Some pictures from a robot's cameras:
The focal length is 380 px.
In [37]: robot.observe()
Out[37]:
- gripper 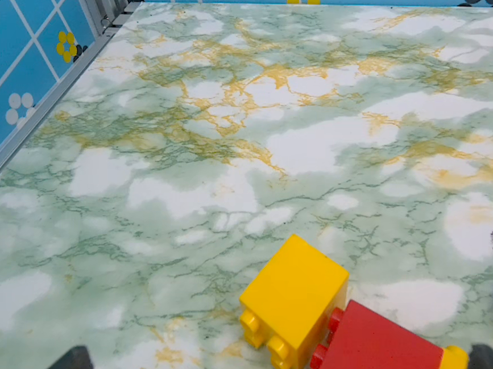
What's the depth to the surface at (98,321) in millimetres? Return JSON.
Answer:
{"answer_mm": 204}
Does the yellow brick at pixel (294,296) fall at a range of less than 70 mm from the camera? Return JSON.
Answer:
{"answer": false}
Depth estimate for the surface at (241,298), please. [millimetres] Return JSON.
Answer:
{"answer_mm": 169}
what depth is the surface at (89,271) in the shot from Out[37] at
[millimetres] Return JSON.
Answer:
{"answer_mm": 223}
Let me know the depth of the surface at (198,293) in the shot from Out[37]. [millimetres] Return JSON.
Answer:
{"answer_mm": 207}
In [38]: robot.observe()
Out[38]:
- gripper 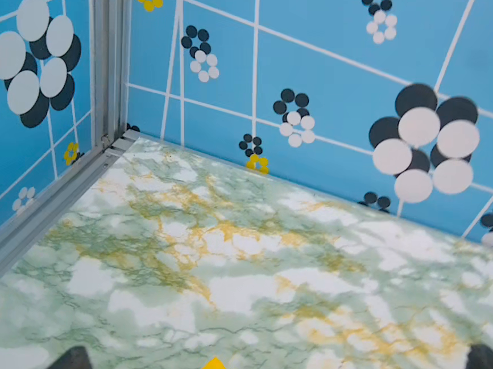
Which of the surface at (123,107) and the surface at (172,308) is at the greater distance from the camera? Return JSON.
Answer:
{"answer": "surface at (123,107)"}
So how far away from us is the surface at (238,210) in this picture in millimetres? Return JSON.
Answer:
{"answer_mm": 516}
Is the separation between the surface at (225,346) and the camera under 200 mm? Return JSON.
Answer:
{"answer": false}
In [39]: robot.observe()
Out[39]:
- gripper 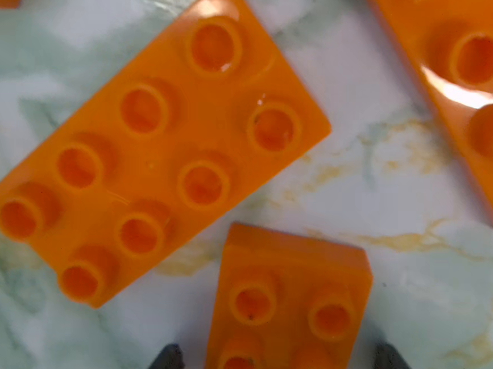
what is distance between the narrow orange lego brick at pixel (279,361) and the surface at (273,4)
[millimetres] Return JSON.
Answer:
{"answer_mm": 70}
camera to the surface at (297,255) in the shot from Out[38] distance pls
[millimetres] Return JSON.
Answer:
{"answer_mm": 471}
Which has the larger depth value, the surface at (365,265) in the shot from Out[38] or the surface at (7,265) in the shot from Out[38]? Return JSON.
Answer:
{"answer": "surface at (365,265) in the shot from Out[38]"}
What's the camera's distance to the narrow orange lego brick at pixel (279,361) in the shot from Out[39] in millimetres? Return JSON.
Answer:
{"answer_mm": 86}
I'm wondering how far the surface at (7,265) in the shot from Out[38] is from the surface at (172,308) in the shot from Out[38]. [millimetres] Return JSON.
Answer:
{"answer_mm": 170}
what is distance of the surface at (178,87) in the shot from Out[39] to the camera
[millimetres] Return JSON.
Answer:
{"answer_mm": 69}
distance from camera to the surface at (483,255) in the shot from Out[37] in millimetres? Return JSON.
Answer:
{"answer_mm": 199}
